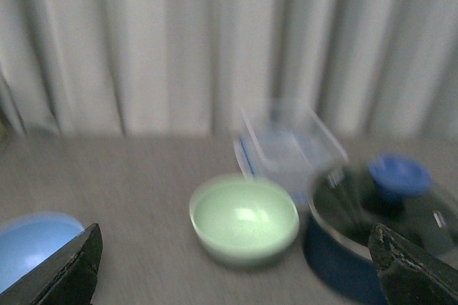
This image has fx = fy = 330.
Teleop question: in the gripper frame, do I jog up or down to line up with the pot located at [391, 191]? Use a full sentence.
For pointing at the pot located at [391, 191], the required vertical shift in the gripper's own frame is down.
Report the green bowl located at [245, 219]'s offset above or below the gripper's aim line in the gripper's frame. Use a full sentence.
For the arm to point straight at the green bowl located at [245, 219], its up/down shift in the tool frame is 22.7 centimeters down.
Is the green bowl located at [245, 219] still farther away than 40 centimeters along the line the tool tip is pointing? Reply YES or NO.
NO
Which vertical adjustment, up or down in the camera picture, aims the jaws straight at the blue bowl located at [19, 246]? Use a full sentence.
In image space, the end effector points at the blue bowl located at [19, 246] after moving down.
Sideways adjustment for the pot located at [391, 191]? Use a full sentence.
Laterally, the pot lies away from the gripper tips by 19.3 centimeters to the right.
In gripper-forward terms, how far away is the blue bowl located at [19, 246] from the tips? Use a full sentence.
Along where the gripper points, the separation between its tips and the blue bowl located at [19, 246] is 22.0 centimeters.
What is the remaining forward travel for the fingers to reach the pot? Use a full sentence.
Along where the gripper points, the separation between its tips and the pot is 20.5 centimeters.
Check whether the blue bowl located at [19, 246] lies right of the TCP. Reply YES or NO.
NO
